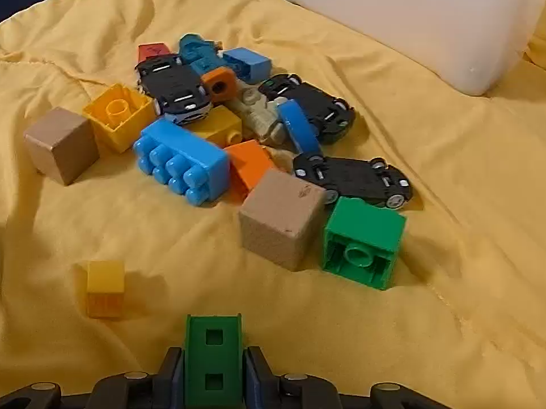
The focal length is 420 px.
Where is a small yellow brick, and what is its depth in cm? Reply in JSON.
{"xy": [105, 289], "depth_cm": 17.1}
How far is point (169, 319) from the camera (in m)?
0.180
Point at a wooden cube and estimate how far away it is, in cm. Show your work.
Position in the image: (282, 218)
Endpoints: (261, 257), (300, 179)
Size in pixels = sqrt((300 - 261)**2 + (257 - 179)**2) = 87 px
Real size ~ 3.9 cm
Depth = focal length * real size / size in pixels = 420 * 3.9 / 87 = 18.8 cm
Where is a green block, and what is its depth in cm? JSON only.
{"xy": [213, 361], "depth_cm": 13.2}
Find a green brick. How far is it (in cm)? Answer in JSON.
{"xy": [363, 242], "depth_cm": 16.4}
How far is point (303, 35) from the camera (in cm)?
31.5
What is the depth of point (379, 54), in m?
0.300
